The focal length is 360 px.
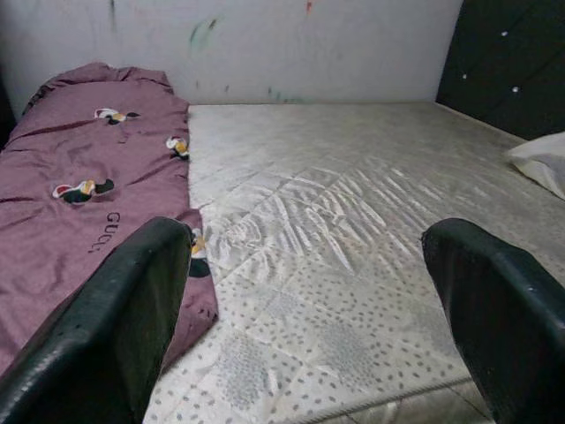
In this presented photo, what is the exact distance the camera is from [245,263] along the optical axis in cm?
66.0

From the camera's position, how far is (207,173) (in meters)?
0.964

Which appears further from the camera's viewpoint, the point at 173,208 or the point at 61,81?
the point at 61,81

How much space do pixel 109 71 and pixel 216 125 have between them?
17.99 inches

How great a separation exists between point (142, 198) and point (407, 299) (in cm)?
56.6

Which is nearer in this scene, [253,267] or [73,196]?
[253,267]

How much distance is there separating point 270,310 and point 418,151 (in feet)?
2.861

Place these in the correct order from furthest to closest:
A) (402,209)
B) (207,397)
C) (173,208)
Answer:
(402,209) > (173,208) > (207,397)

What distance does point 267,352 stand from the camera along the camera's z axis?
19.70 inches

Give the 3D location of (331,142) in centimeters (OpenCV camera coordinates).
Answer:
(16.8, -21.9, 121.6)

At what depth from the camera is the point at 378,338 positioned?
530 millimetres

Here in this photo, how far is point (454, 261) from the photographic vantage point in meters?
0.088

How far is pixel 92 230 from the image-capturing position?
67.0 cm

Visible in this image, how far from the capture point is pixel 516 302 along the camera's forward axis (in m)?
0.067

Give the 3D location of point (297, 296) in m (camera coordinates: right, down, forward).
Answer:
(0.027, 0.148, 0.596)

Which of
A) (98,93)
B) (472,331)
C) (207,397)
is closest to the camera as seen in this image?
(472,331)

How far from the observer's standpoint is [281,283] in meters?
0.619

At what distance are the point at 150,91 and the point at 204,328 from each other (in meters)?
1.061

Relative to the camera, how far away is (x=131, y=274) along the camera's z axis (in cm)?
6.7

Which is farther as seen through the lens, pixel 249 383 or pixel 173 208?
pixel 173 208

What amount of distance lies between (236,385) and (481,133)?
138.1 centimetres

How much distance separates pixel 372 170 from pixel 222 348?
0.704 m

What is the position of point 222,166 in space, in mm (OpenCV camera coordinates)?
(-168, -114, 1006)
